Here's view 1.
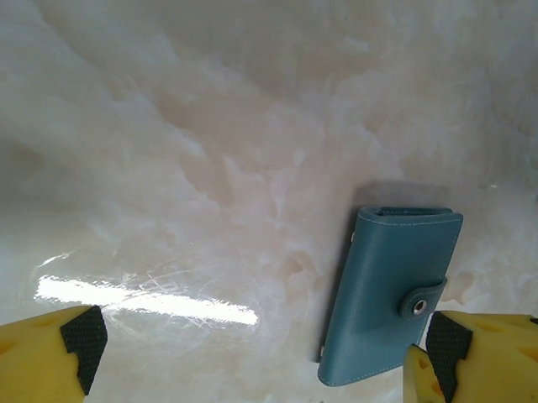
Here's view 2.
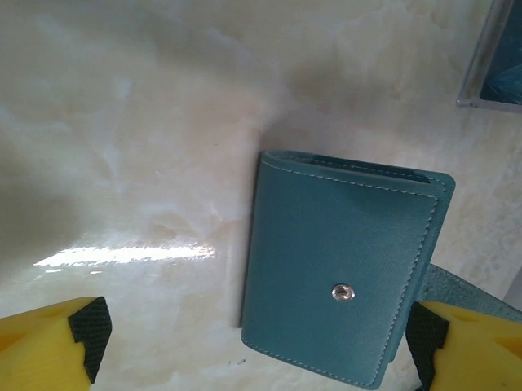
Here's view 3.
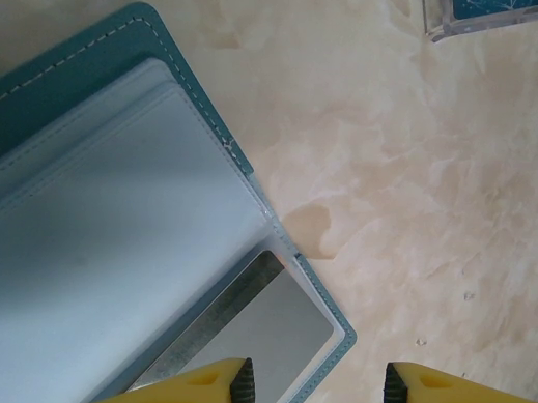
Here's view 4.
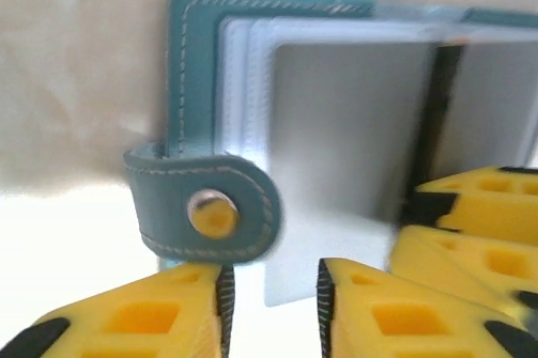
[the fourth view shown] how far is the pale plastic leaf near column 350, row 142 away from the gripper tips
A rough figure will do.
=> The fingertips are 6 centimetres from the pale plastic leaf near column 350, row 142.
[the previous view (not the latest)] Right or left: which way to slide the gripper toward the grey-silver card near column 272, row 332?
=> Left, I think.
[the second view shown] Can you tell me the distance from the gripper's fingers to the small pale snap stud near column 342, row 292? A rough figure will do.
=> It's 6 centimetres.
